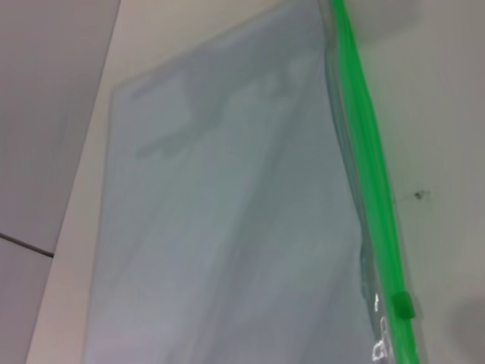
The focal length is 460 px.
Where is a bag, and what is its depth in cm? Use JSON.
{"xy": [226, 227], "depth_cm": 31.1}
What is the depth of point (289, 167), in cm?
30.4
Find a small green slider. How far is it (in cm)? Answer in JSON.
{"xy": [406, 306], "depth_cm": 23.3}
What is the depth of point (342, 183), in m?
0.28
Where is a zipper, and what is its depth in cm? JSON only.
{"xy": [370, 167], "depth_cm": 27.5}
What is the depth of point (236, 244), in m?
0.30
